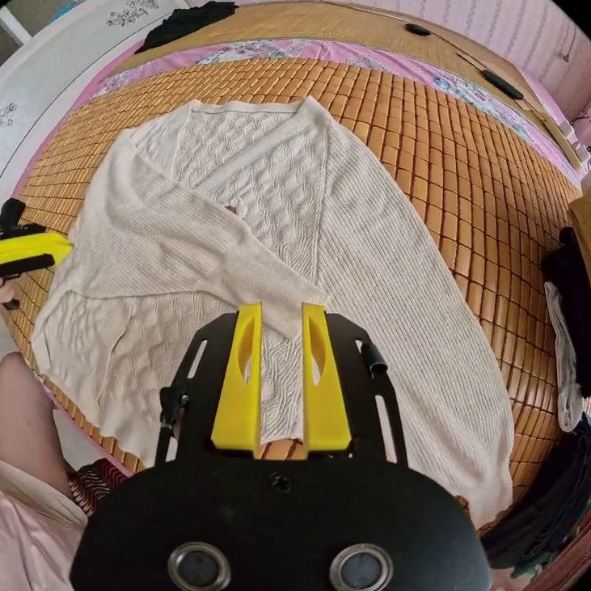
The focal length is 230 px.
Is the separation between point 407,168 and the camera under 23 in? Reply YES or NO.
YES
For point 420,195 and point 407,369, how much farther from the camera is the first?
2.5 in
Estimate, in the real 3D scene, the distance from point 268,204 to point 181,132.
11.3 in
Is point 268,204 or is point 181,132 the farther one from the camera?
Point 181,132
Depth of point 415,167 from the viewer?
11.9 in
